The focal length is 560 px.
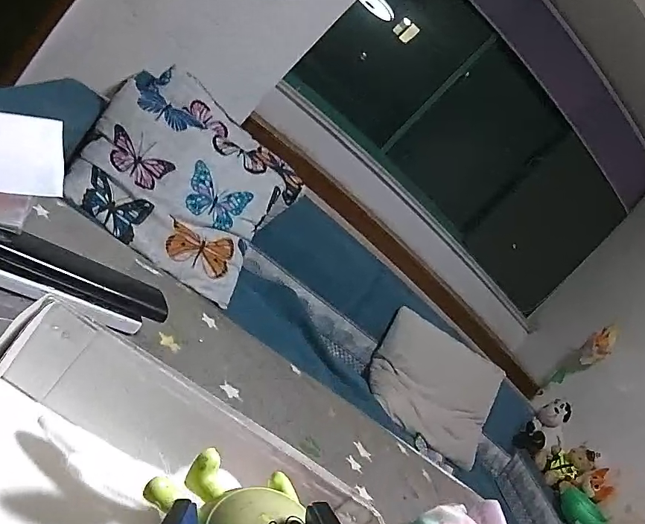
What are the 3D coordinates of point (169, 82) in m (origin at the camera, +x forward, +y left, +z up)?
(1.695, 0.473, 0.604)

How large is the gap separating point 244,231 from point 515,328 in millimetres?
2028

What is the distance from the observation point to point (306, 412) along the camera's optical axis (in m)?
0.601

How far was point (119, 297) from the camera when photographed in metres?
0.428

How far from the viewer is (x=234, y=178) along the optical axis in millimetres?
1685

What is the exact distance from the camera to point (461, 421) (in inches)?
84.52

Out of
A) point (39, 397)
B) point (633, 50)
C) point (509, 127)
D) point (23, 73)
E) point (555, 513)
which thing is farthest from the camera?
point (509, 127)

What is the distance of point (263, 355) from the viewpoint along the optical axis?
64.0 centimetres

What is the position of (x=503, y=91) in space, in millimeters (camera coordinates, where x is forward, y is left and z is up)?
(2813, -984, 955)

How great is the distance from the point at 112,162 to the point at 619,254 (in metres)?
2.809

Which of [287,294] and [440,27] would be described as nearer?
[287,294]

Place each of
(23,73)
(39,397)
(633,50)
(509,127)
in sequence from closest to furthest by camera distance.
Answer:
(39,397), (23,73), (633,50), (509,127)

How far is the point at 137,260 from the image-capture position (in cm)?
59.8

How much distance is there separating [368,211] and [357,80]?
0.704 meters

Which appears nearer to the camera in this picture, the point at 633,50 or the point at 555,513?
the point at 555,513

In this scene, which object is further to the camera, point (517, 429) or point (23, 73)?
point (517, 429)

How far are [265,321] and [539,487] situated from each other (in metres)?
1.452

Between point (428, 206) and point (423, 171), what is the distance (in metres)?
0.188

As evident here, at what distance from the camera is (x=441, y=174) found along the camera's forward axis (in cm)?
292.2

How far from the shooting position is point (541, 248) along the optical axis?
3148 mm

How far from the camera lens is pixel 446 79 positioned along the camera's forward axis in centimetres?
274.9

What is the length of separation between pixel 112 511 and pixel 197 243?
1348 mm

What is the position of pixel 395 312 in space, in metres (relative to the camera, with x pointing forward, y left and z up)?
(2.207, -0.292, -0.199)
